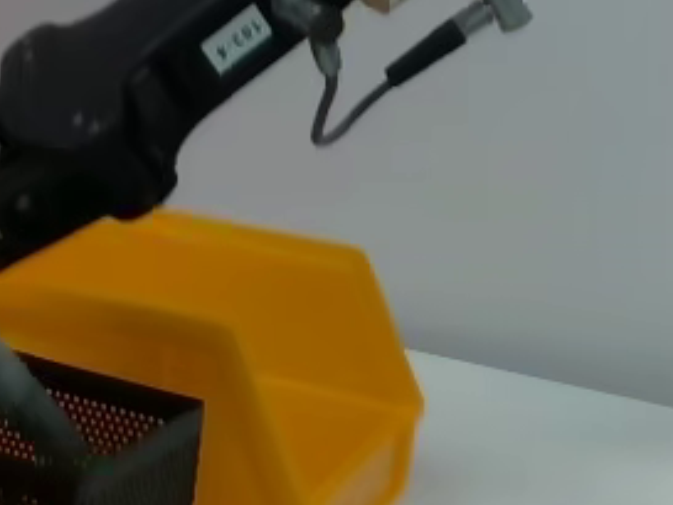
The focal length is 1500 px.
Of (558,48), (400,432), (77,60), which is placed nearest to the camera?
(77,60)

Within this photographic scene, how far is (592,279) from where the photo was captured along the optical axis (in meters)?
0.885

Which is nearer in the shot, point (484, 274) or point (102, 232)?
point (102, 232)

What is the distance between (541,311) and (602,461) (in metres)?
0.170

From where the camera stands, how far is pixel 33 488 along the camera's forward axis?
0.380 meters

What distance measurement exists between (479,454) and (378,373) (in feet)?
0.485

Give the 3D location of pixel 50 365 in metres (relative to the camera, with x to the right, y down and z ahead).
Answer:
(-0.086, 0.034, 0.454)

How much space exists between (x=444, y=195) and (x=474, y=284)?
0.057 meters

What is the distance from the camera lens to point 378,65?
900 mm

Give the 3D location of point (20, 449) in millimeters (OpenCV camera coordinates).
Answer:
(-96, 60, 462)

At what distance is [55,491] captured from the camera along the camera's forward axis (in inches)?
14.87

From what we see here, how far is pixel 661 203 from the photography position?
2.838 feet

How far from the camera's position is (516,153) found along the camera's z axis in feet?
2.902

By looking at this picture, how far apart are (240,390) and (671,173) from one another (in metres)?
0.453

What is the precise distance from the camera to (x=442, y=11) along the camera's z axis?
883mm

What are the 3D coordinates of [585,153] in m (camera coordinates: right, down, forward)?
(0.145, -0.058, 0.872)

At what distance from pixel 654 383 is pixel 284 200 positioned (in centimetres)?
25.2

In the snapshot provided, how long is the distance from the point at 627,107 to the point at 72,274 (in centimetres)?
36.9

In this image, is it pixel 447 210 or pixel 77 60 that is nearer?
pixel 77 60

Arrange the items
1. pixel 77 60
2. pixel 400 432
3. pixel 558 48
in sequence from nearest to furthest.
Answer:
pixel 77 60
pixel 400 432
pixel 558 48

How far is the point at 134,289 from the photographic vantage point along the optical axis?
629 mm

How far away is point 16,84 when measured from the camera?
396mm

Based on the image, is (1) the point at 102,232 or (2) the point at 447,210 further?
(2) the point at 447,210
